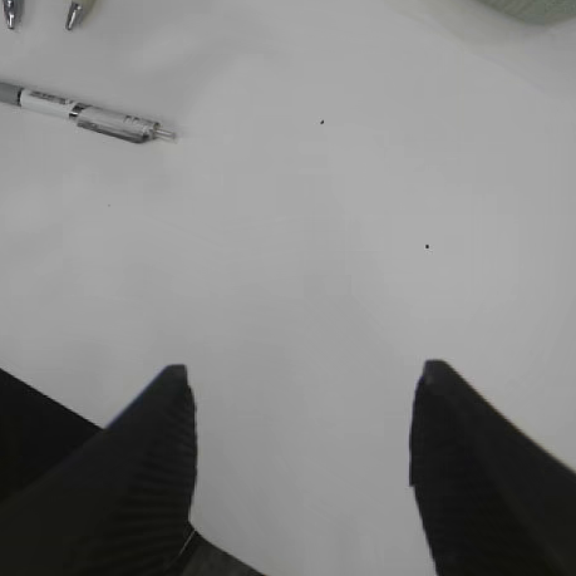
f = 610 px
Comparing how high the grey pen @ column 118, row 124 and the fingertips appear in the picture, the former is higher.
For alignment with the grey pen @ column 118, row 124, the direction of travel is left.
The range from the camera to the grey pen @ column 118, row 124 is 38.6 cm.
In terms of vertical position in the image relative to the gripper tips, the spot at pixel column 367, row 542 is further down.
